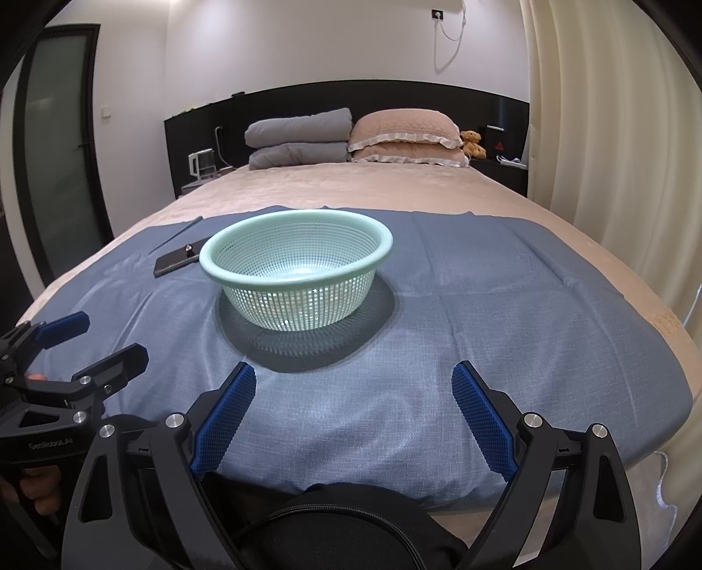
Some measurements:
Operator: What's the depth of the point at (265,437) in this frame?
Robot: 18.1 cm
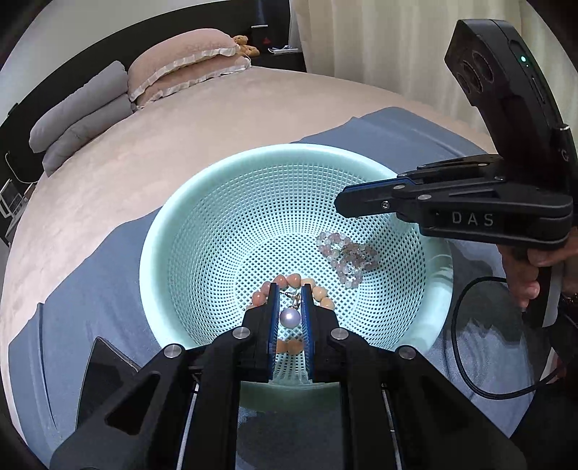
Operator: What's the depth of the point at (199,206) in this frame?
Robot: 17.3 cm
